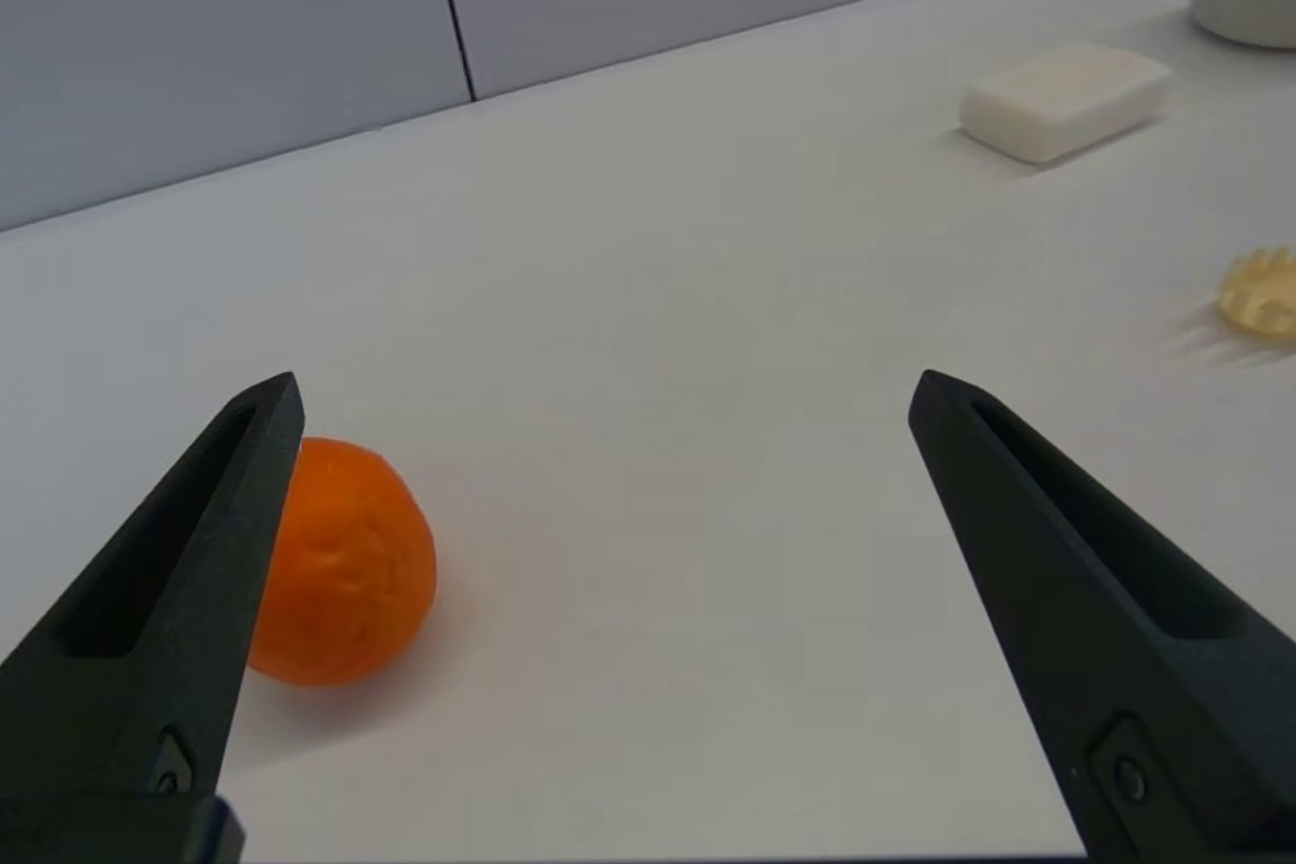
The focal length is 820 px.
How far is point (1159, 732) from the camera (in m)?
0.07
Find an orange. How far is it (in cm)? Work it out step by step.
Pixel: (346, 563)
Edges: (328, 687), (380, 457)
Span in the image = sqrt((380 - 328)^2 + (687 - 457)^2) = 236 px
Real span: about 7.1 cm
Distance from the camera = focal length * real span / span in the image = 820 * 7.1 / 236 = 24.7 cm
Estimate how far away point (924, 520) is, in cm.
28.1
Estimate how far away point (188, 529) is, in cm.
9.0
